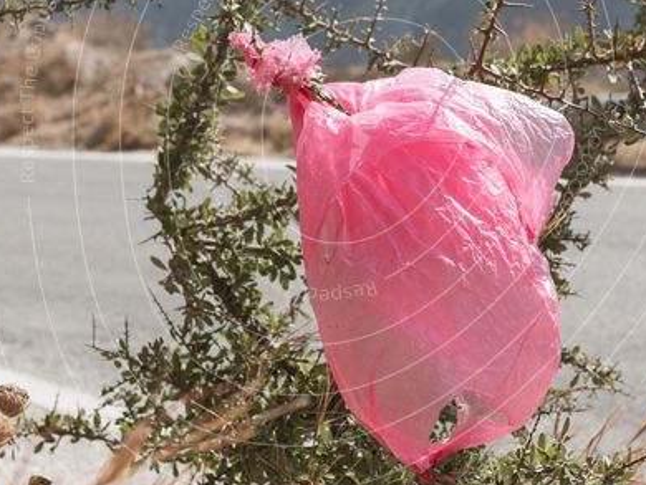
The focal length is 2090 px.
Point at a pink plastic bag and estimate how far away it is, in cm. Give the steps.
Position in the image: (424, 245)
Edge pixels: (381, 80), (477, 441)
Size in pixels = √((477 - 381)² + (441 - 80)²) = 374 px
Real size ≈ 28.0 cm
Depth = focal length · real size / size in pixels = 2090 · 28.0 / 374 = 156.5 cm
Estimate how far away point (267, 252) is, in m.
1.850
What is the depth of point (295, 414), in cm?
178.0
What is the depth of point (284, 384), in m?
1.799
